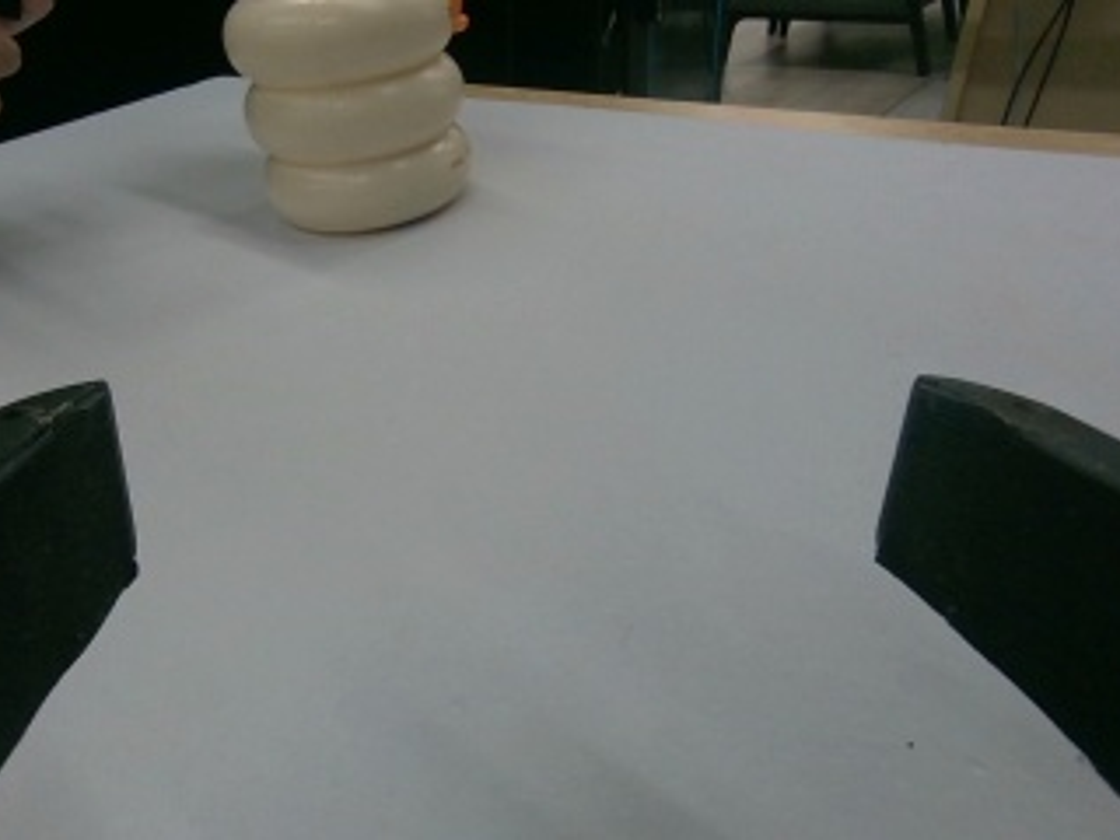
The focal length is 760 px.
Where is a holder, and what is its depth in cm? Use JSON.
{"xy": [355, 120], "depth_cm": 32.3}
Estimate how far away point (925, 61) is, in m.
2.924
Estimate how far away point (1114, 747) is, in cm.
6.6
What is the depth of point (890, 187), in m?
0.323
